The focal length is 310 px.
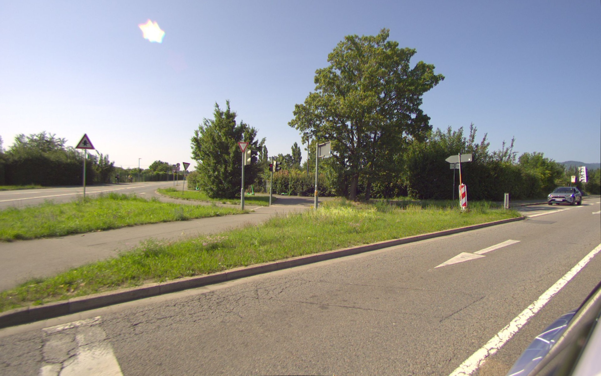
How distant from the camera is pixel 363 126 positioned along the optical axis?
21.5m

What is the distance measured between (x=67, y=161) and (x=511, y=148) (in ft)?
176

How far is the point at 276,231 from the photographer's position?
8.03m

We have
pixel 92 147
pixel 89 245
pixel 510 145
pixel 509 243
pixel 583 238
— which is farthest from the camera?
pixel 510 145

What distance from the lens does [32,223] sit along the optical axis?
831 centimetres

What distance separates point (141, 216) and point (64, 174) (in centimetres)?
3914

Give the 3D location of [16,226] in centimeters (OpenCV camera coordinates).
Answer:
(-714, 104, 793)

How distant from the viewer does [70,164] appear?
42352mm

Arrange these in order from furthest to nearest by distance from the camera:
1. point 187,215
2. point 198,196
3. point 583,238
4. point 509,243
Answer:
point 198,196
point 187,215
point 583,238
point 509,243

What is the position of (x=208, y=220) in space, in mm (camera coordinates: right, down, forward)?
(-3385, 1349, 11996)

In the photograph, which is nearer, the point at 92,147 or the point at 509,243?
the point at 509,243

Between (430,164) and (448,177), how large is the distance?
2.47m

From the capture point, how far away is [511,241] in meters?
8.47

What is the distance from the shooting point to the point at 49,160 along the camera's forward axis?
39578mm

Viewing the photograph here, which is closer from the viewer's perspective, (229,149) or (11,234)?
(11,234)

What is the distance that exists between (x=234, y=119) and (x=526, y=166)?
107 ft

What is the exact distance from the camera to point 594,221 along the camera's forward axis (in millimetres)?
13930

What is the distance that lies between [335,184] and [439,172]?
11004 millimetres

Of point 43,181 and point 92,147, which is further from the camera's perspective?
point 43,181

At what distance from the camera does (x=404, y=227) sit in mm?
9742

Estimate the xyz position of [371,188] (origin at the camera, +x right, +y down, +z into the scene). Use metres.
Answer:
(7.06, 0.34, 29.34)

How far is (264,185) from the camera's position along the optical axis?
114 feet

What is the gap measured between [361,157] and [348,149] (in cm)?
115
